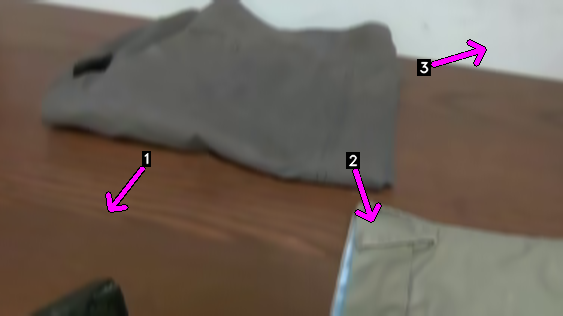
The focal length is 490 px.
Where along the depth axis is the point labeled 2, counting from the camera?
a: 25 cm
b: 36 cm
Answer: b
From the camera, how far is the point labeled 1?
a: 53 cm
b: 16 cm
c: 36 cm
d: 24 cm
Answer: c
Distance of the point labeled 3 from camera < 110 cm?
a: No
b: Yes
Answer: b
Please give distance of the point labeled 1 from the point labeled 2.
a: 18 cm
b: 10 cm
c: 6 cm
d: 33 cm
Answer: a
